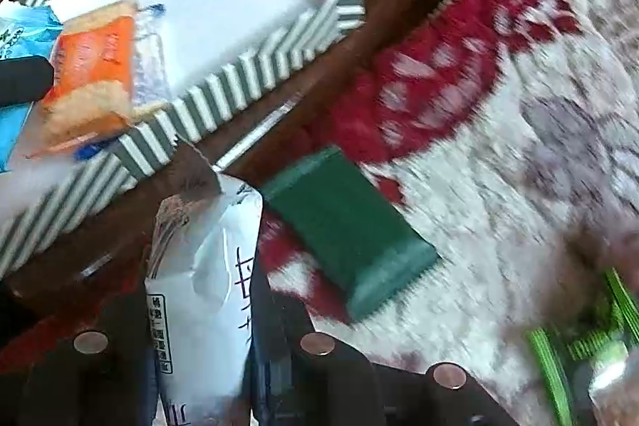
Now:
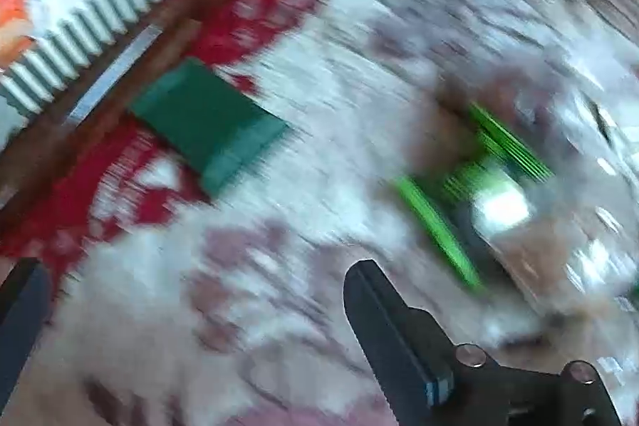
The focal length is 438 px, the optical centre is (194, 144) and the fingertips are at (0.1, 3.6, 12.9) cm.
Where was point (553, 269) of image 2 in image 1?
out of view
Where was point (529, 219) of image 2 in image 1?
[624, 378]
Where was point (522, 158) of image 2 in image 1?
[632, 321]
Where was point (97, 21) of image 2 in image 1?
[239, 85]
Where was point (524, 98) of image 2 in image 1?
out of view
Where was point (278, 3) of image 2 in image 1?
[427, 100]
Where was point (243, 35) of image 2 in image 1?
[390, 131]
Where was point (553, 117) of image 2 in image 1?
out of view
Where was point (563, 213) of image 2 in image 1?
out of view
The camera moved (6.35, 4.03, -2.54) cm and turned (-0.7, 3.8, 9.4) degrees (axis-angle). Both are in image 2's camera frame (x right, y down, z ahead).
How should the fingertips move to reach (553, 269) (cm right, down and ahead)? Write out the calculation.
Match in image 1: out of view, so can't triangulate
Depth ≈ 11.7 cm
Right of the camera ≈ 13.3 cm
Down from the camera ≈ 4.6 cm
From the fingertips = (right, down, depth) − fingertips = (13.3, 4.6, 11.7) − (0.1, 3.6, 12.9) = (13.2, 1.0, -1.2) cm
Is that point where the fingertips would close? no
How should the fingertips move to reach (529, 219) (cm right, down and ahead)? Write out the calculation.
Match in image 1: (624, 378)
Lens distortion: too large to triangulate
Depth ≈ 13.1 cm
Right of the camera ≈ 12.9 cm
Down from the camera ≈ 2.9 cm
From the fingertips = (right, down, depth) − fingertips = (12.9, 2.9, 13.1) − (0.1, 3.6, 12.9) = (12.8, -0.7, 0.2) cm
Is that point where the fingertips would close? no
